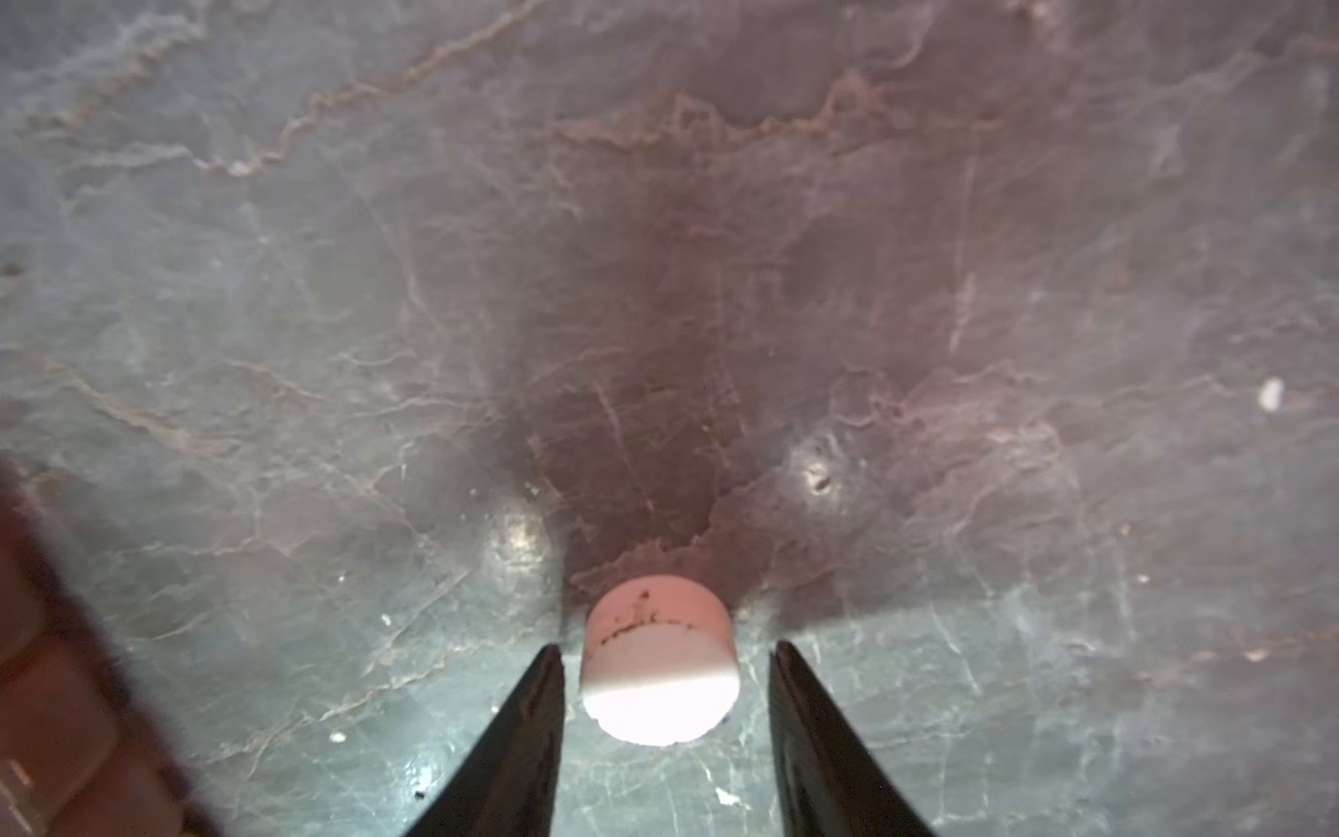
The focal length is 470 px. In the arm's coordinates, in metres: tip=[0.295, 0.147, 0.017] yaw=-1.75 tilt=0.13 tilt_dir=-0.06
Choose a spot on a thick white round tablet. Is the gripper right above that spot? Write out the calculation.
Thick white round tablet: at (660, 674)
Where the gripper would land: (656, 675)
Offset right in the picture ≈ 0.001 m
Offset up in the picture ≈ 0.008 m
Picture right, in the arm's axes = (cos(yaw), sin(yaw)) = (cos(-1.75), sin(-1.75)) = (-0.178, -0.984)
Picture up, in the arm's axes = (-sin(yaw), cos(yaw)) = (0.984, -0.178)
Move = offset right * picture right + offset up * picture up = 0.001 * (-0.178, -0.984) + 0.008 * (0.984, -0.178) = (0.008, -0.002) m
Target = tip + move = (0.295, 0.147) + (0.008, -0.002) = (0.303, 0.145) m
Length of the move = sqrt(0.008^2 + (-0.002)^2) = 0.008 m
Lined up (within 0.02 m)? 0.008 < 0.02, so yes
